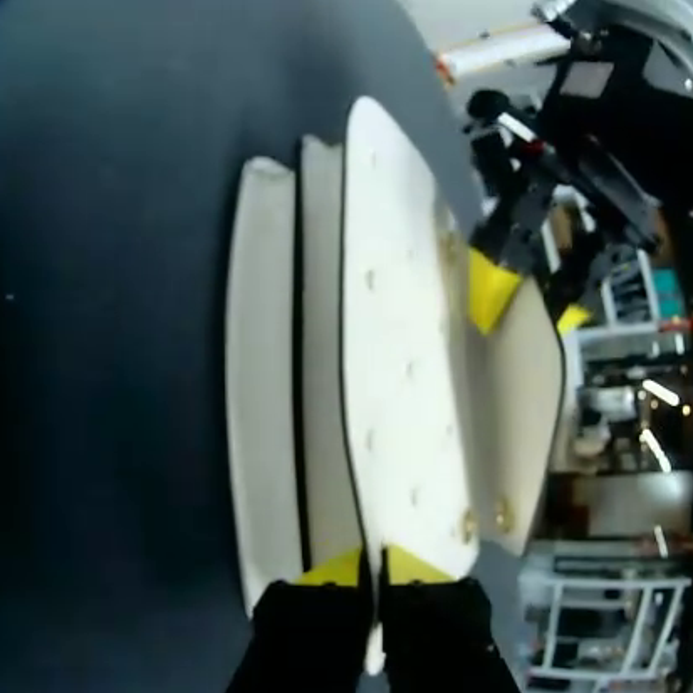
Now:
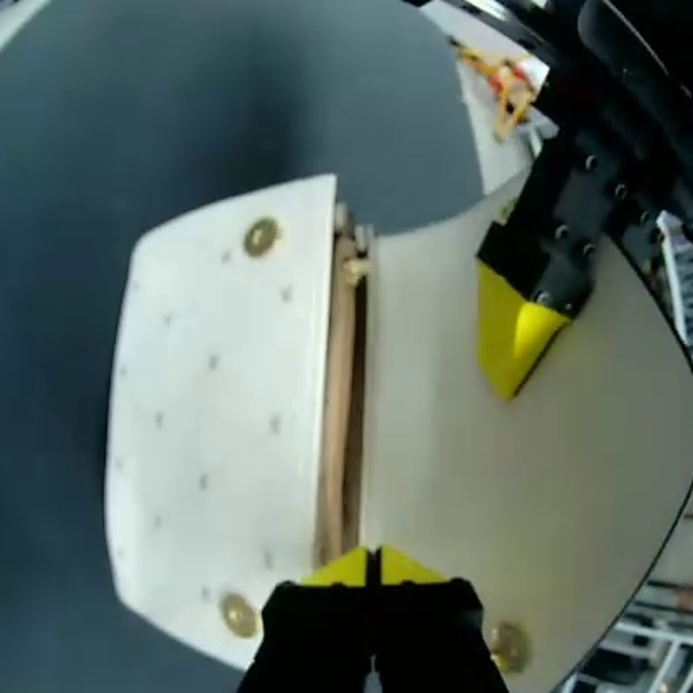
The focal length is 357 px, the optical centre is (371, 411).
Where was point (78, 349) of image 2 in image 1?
[101, 236]
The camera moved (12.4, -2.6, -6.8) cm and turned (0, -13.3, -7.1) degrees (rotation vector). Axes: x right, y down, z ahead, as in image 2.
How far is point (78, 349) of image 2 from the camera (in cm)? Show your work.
Same point in image 1: (101, 236)
Lens distortion: too large to triangulate
Depth by eye ≈ 16.3 cm
